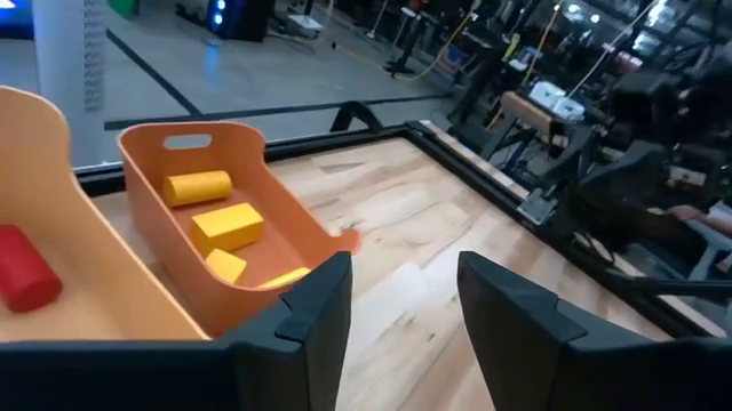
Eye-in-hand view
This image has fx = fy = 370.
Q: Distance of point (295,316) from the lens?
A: Roughly 6.7 cm.
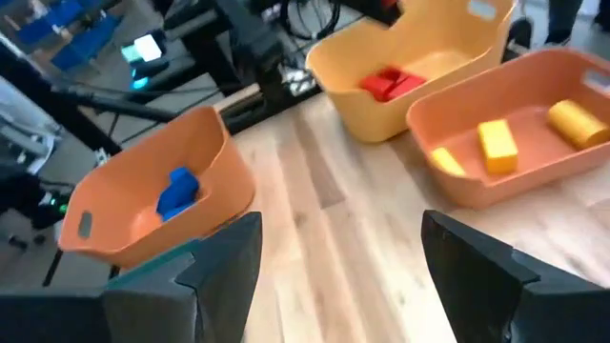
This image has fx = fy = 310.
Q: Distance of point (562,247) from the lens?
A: Roughly 29.9 cm.
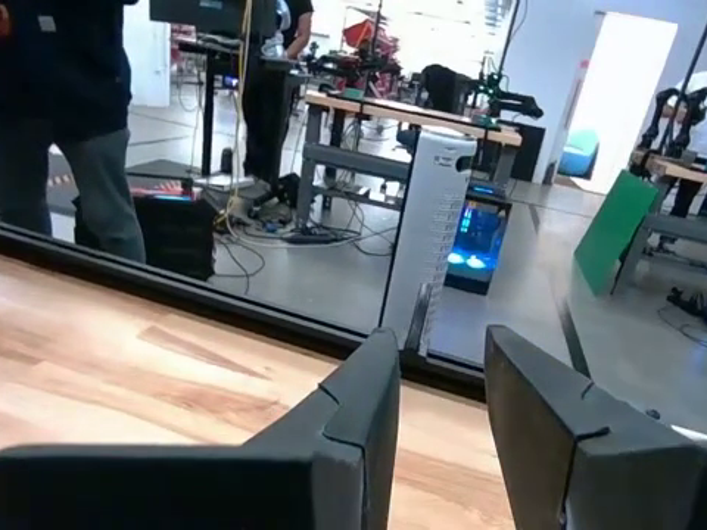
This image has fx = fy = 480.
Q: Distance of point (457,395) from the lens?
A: Roughly 33.4 cm.
